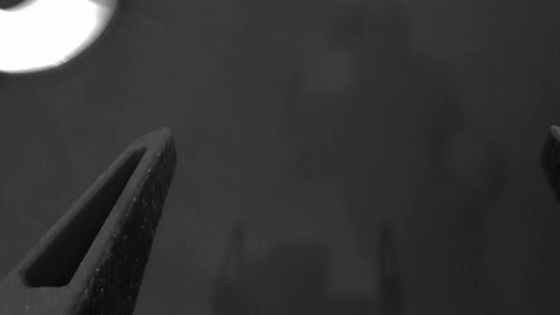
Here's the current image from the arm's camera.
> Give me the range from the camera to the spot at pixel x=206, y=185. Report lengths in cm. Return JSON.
{"answer_cm": 35.0}
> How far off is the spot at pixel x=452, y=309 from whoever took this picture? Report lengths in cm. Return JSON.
{"answer_cm": 33.7}
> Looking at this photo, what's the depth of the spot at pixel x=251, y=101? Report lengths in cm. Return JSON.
{"answer_cm": 35.9}
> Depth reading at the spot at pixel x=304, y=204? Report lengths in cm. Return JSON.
{"answer_cm": 34.8}
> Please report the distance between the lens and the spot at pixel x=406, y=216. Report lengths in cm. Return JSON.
{"answer_cm": 34.7}
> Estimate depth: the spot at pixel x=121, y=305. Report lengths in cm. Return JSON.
{"answer_cm": 9.4}
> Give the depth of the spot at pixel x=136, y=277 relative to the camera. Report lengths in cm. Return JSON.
{"answer_cm": 10.2}
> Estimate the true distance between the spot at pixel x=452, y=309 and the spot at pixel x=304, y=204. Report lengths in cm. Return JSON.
{"answer_cm": 13.4}
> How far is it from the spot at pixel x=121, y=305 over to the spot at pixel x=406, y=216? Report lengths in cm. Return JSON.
{"answer_cm": 28.2}
